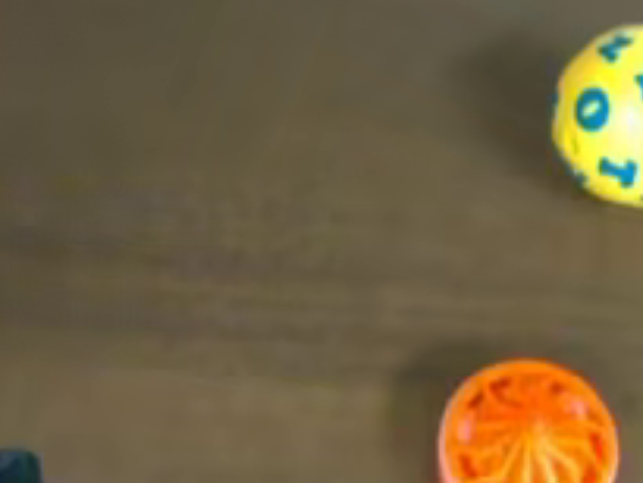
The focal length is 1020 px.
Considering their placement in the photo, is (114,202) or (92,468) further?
(114,202)

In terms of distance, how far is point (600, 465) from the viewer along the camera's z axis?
29.0 cm

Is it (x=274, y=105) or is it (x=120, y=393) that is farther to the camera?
(x=274, y=105)

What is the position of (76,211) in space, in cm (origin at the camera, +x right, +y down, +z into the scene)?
(-7.9, -1.1, 36.9)

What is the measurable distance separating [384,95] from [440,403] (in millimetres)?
128

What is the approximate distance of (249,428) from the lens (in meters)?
0.326

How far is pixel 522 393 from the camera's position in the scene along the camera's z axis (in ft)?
0.989

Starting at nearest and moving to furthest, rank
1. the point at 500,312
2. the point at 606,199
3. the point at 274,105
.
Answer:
the point at 500,312 < the point at 606,199 < the point at 274,105

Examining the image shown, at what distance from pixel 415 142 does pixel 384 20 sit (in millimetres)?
64

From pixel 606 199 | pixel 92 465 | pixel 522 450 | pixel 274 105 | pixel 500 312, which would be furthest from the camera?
pixel 274 105

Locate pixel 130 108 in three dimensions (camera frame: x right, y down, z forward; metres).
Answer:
(-0.067, -0.050, 0.393)

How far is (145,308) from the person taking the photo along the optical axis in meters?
0.348

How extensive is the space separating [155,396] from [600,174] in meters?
0.156

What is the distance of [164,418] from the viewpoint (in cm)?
32.8

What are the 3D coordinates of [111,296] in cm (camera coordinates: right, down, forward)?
(-6.4, 1.7, 35.1)

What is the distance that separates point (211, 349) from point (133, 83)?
0.381 ft

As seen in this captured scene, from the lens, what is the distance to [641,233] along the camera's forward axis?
36.0 centimetres

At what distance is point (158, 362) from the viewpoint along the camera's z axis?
338mm

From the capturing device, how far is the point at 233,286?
0.352m

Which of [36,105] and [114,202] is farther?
[36,105]

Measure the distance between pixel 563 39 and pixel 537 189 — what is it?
80mm

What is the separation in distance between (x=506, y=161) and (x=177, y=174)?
0.387ft

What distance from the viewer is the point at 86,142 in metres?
0.385
